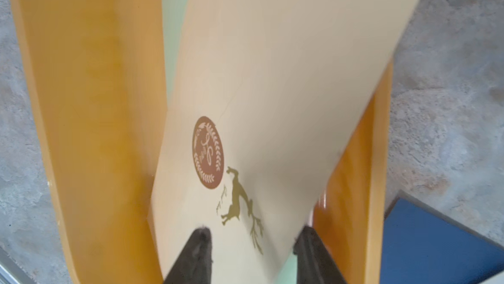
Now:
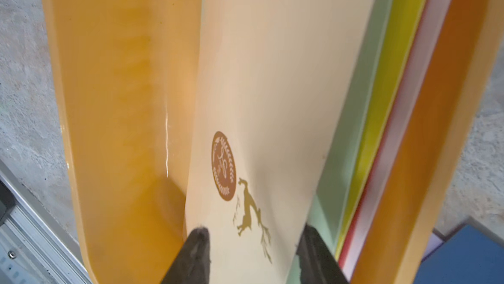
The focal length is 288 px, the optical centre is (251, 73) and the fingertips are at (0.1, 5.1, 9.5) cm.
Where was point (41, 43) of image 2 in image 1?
[1, 86]
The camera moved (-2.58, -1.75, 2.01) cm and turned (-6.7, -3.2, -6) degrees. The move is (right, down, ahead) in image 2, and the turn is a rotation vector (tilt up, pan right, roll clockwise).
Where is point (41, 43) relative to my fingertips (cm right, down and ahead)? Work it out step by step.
Same point in image 1: (1, 86)
Lens distortion: small, but non-square pixels can throw off triangulation
Depth ~ 22.8 cm
Right of the camera = (x - centre x) * depth / focal length = (41 - 251) * 22.8 / 288 = -16.6 cm
Down from the camera = (y - centre y) * depth / focal length = (43 - 73) * 22.8 / 288 = -2.4 cm
Offset = (right, down, depth) - fingertips = (-16.6, -2.4, 22.8) - (0.1, 5.1, 9.5) = (-16.7, -7.5, 13.3) cm
Between the fingers? no
